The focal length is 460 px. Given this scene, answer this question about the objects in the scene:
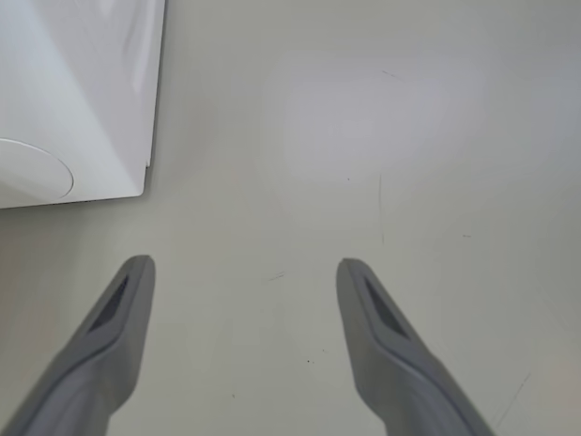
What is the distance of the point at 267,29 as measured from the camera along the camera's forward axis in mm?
564

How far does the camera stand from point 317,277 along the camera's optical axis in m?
0.394

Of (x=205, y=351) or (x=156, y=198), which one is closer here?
(x=205, y=351)

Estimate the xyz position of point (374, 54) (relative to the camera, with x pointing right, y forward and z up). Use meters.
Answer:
(0.096, 0.530, 0.187)

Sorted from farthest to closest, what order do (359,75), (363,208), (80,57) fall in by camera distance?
(359,75), (363,208), (80,57)

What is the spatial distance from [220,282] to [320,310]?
0.088 meters

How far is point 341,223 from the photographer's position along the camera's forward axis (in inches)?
16.54

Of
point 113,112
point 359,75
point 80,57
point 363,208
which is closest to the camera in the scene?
point 80,57

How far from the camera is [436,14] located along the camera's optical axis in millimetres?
557

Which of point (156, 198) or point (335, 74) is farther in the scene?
point (335, 74)

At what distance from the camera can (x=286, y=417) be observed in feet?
1.114

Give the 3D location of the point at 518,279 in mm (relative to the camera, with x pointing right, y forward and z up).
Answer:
(178, 388, -48)

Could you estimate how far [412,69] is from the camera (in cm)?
51.4

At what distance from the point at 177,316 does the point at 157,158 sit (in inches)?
6.90

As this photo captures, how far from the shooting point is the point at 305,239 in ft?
1.356

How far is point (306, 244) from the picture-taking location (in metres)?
0.410

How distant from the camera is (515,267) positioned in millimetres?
393

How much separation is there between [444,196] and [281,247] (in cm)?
15.3

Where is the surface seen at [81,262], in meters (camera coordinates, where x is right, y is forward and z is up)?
(-0.195, 0.411, -0.042)

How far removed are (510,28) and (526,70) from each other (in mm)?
68

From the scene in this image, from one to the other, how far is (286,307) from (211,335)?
65mm

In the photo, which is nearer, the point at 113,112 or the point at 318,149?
the point at 113,112

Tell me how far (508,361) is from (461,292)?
0.057 m
